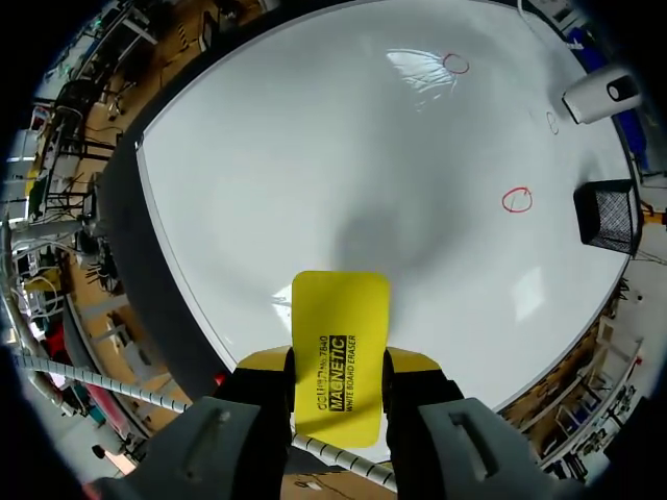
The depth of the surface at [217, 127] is 17 centimetres.
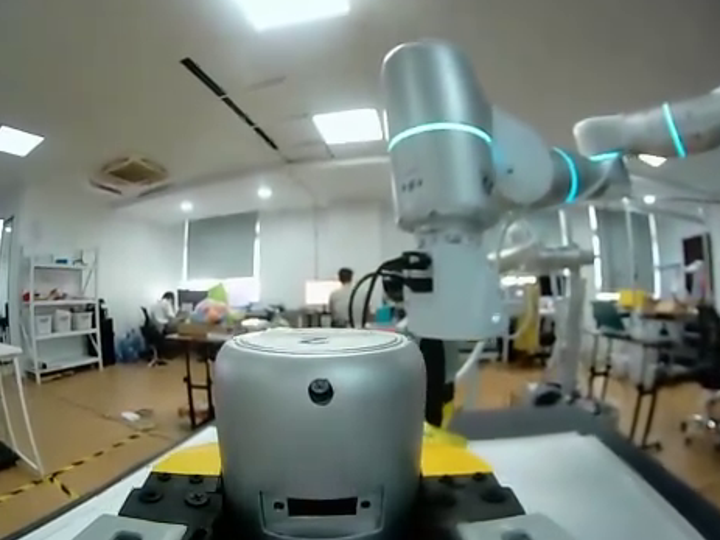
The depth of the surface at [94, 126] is 215 centimetres.
